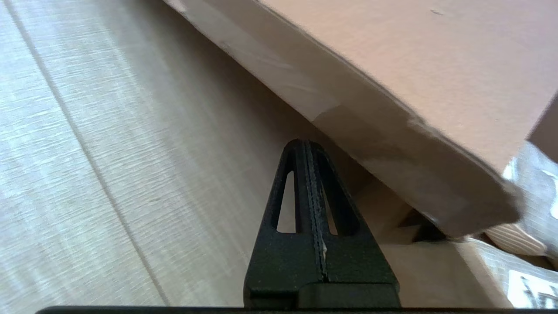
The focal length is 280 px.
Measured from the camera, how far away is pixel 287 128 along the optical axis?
0.716 feet

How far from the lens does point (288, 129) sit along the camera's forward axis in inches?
8.60

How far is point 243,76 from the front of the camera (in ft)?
0.714

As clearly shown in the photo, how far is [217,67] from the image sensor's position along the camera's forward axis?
0.211 metres
